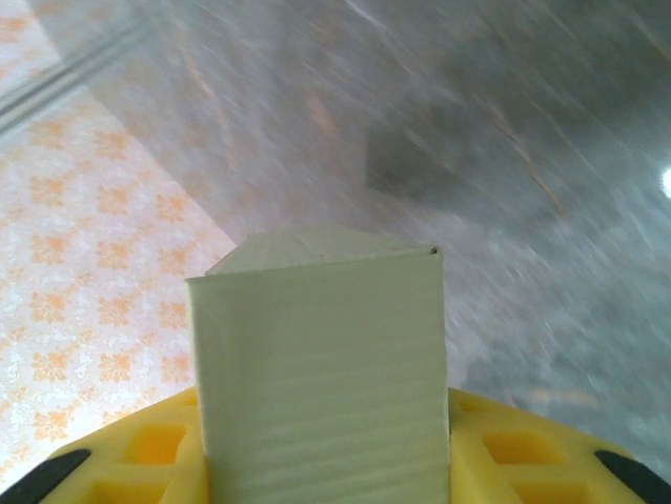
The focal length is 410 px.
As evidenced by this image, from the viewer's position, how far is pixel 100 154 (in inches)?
27.10

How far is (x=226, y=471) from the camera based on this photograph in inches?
2.38

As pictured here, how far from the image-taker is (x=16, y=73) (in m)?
0.597

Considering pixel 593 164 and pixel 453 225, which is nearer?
pixel 593 164

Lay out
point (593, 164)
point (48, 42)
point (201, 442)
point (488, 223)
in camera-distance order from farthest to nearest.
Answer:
point (48, 42), point (488, 223), point (593, 164), point (201, 442)

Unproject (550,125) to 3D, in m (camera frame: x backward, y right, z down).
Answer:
(-0.094, 0.050, -0.029)

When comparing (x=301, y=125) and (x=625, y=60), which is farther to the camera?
(x=301, y=125)

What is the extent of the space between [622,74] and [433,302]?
5.8cm

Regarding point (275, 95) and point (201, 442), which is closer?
point (201, 442)

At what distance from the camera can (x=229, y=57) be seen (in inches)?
7.54

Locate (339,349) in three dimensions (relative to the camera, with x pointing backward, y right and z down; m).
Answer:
(-0.061, 0.001, 0.014)

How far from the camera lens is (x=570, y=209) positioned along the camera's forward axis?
0.108 m

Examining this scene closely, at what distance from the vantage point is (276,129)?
0.699 feet

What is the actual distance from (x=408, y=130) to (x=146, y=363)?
2.320 ft

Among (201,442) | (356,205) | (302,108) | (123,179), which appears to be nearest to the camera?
(201,442)

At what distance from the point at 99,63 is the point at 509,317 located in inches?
18.26

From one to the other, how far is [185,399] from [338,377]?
3.7 centimetres

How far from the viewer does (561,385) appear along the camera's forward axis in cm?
18.7

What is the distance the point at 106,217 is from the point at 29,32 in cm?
27.6

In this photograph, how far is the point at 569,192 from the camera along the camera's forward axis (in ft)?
0.342

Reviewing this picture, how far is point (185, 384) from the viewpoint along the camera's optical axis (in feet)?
2.379

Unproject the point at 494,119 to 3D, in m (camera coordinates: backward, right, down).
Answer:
(-0.105, 0.041, -0.034)

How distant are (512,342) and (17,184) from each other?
0.759 m
